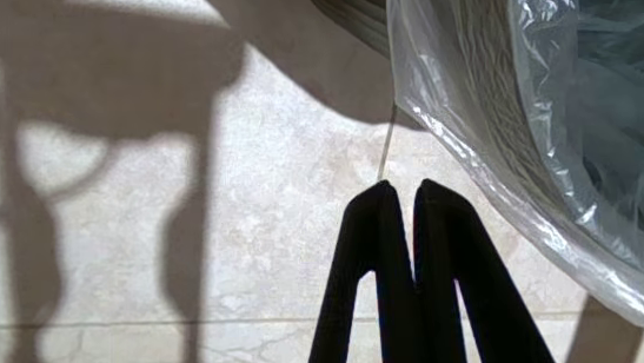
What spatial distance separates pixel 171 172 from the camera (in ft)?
1.592

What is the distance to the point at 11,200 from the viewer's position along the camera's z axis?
1.493ft

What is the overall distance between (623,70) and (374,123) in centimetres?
20.9

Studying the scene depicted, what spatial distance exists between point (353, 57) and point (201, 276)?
17.7 cm

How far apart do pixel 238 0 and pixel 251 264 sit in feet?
0.578

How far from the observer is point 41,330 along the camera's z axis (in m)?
0.489

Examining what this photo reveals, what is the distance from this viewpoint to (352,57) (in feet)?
1.657

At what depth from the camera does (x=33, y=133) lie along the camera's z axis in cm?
44.8

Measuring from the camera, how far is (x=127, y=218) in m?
0.485

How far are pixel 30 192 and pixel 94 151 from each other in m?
0.045

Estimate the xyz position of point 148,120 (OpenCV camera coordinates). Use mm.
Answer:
(-106, -37, 469)

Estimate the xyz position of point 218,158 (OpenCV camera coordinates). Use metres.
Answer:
(-0.067, -0.015, 0.493)

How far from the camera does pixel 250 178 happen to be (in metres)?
0.506

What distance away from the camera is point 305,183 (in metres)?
0.522

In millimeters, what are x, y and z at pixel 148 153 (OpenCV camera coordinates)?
(-108, -17, 476)

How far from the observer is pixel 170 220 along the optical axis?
49.6 centimetres
